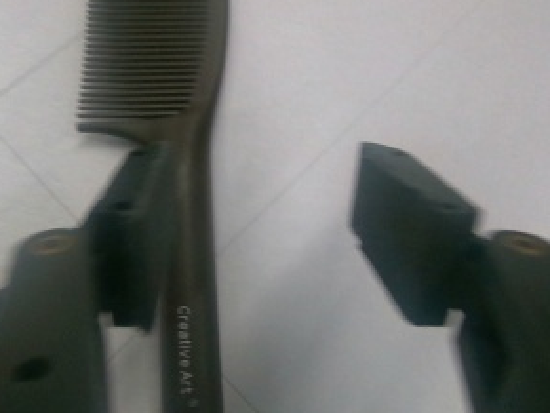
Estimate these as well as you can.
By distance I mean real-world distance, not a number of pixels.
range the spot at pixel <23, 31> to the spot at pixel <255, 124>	3.5 in
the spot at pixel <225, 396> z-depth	5.4 in
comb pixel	<162, 73>
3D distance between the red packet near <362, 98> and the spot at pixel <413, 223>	Can't see any red packet
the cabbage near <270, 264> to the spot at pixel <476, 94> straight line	Not visible
